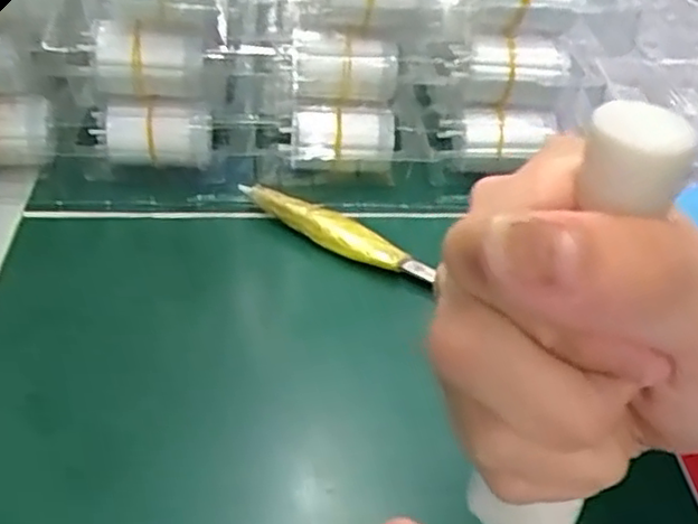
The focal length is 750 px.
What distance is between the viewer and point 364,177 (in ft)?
1.434

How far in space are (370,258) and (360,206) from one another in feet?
0.163

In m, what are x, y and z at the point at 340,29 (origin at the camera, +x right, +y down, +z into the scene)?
(-0.004, -0.123, 0.400)

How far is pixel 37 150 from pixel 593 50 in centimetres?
30.4

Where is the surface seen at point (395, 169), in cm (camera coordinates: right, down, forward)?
(2.7, -5.3, 43.5)

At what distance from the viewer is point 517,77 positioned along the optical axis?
0.411 metres

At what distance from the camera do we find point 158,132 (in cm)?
40.9

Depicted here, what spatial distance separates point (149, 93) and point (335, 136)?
10.2 centimetres

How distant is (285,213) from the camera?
395 millimetres

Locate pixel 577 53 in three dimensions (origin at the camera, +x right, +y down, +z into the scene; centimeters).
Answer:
(12.5, -11.4, 41.1)

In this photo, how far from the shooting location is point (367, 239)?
14.96 inches

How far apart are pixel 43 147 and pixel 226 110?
0.099 m

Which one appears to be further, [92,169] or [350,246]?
[92,169]

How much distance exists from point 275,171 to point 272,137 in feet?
0.069

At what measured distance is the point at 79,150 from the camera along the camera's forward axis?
1.320ft

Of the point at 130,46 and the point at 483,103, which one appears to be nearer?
the point at 130,46

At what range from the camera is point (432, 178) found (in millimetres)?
436

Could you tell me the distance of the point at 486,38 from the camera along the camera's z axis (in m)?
0.414

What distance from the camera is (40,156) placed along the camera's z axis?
404mm

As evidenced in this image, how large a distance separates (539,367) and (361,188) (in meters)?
0.290
